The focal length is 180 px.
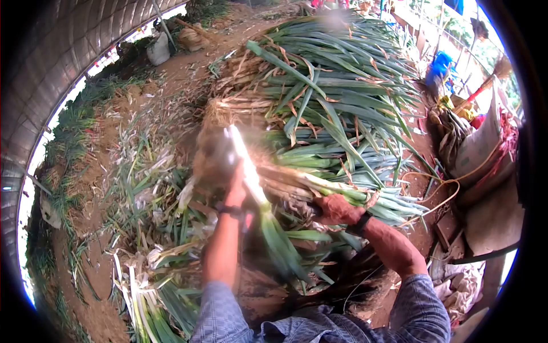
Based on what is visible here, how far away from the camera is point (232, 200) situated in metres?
0.460

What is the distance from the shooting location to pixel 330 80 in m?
0.551

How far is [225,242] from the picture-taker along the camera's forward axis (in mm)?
379

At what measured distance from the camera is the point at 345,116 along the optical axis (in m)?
0.632

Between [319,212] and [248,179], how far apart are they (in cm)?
23.3

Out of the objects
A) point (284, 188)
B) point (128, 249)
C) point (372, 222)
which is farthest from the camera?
point (128, 249)

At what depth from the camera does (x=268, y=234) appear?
50.5 cm

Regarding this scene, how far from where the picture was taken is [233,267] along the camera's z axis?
36.1 cm

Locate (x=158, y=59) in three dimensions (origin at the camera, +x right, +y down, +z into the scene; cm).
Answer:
(-188.7, -190.9, 232.2)

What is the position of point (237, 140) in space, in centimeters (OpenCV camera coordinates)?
(-7.8, -7.5, 54.8)

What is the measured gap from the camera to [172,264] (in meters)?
0.707

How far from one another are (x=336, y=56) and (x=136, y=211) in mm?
1466

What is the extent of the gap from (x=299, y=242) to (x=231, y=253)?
272 millimetres

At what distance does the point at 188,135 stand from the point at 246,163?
0.937 m

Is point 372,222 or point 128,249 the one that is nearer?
point 372,222

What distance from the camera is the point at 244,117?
80.1 cm

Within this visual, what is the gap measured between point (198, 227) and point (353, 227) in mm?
741

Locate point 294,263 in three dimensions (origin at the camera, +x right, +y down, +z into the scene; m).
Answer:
(0.110, 0.343, 0.533)

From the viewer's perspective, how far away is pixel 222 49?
7.101 ft

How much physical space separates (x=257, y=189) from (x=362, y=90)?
0.486m

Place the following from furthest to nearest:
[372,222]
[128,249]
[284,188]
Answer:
[128,249], [284,188], [372,222]
